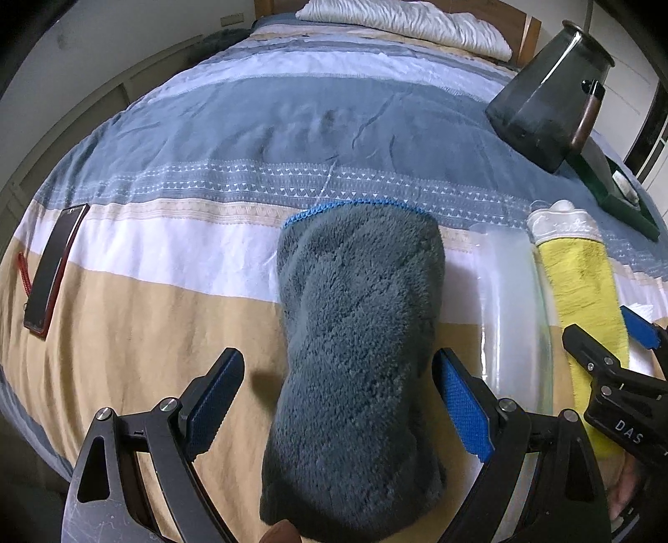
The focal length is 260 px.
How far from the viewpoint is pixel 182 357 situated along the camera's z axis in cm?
12.5

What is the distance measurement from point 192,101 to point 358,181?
0.357 metres

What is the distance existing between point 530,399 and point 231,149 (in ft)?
1.013

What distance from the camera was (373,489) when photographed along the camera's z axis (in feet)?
0.215

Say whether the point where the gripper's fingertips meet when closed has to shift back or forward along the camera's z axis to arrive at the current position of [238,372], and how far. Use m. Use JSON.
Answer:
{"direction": "back", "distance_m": 0.026}

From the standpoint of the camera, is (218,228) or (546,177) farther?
(546,177)

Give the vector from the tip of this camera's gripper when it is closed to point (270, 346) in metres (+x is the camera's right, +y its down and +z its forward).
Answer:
(-0.034, -0.002, 0.001)

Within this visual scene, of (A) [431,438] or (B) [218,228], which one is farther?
(B) [218,228]

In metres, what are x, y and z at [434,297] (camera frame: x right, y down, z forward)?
(0.044, 0.006, 0.109)

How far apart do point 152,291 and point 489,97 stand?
597 millimetres

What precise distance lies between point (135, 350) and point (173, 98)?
1.618 ft

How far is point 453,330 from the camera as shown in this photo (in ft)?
0.443

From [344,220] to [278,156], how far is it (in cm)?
13.1

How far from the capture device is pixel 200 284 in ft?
0.477

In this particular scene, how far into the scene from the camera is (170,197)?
0.587ft

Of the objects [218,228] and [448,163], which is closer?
[218,228]

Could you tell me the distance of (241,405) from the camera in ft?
0.381

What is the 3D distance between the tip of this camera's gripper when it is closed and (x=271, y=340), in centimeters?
3.4

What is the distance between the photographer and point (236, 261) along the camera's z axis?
15.4 centimetres

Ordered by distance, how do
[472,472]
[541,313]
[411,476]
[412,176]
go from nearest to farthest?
[411,476] → [472,472] → [541,313] → [412,176]

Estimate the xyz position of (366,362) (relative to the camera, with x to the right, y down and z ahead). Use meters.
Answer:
(0.010, 0.026, 0.083)

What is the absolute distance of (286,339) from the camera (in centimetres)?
13.4

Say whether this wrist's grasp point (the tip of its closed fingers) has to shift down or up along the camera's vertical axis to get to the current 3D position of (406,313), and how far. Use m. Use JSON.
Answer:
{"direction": "up", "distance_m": 0.024}

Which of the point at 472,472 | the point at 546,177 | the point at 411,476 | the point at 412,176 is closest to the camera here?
the point at 411,476

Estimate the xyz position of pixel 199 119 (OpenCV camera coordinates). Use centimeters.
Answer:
(-17.9, -21.8, 25.5)

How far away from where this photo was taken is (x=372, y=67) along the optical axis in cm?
37.7

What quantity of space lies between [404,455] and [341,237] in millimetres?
93
